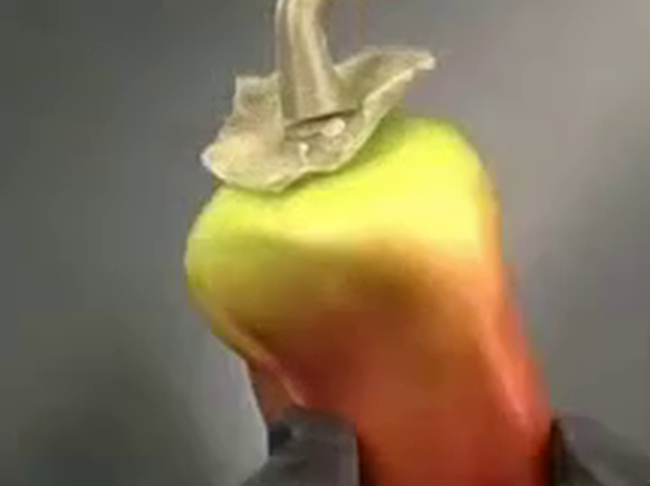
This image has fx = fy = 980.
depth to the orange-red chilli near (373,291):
9.6 centimeters
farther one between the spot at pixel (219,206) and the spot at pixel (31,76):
the spot at pixel (31,76)
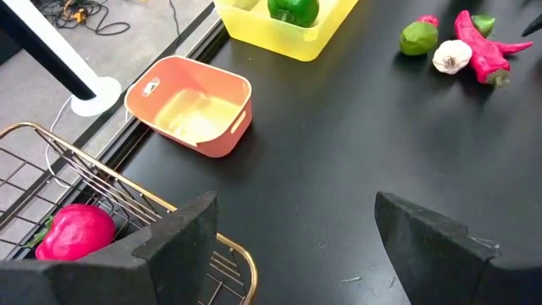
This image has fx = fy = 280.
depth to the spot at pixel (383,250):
28.3 centimeters
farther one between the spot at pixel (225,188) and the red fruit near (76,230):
the spot at pixel (225,188)
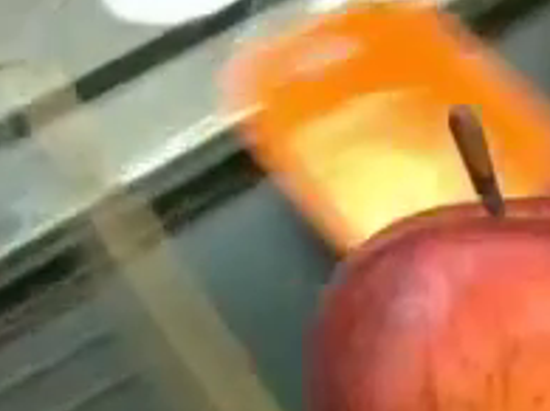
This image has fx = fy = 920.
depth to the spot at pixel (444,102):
48.8 centimeters
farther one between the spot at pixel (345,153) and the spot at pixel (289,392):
the spot at pixel (345,153)
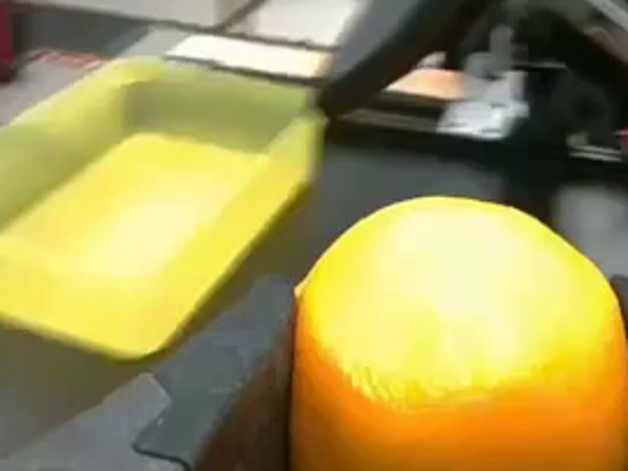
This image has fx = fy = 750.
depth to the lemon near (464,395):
8.2 centimeters
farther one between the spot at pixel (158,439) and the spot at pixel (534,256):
the spot at pixel (534,256)
